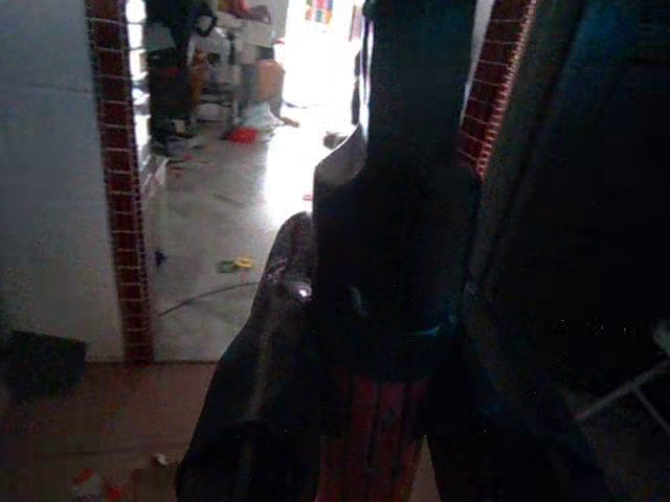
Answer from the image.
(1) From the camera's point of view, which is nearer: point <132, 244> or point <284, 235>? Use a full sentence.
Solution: When point <132, 244> and point <284, 235> are compared by distance to the camera, the closer is point <284, 235>.
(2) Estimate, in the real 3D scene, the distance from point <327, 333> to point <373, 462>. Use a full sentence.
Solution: distance from point <327, 333> to point <373, 462> is roughly 0.030 m
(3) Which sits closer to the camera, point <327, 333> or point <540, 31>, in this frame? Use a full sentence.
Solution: Between point <327, 333> and point <540, 31>, the one more in the foreground is point <327, 333>.
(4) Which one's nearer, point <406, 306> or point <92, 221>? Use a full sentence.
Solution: Comparing point <406, 306> with point <92, 221>, the nearer to the camera is point <406, 306>.
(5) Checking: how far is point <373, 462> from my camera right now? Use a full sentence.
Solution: In camera coordinates, point <373, 462> has a depth of 0.077 m.
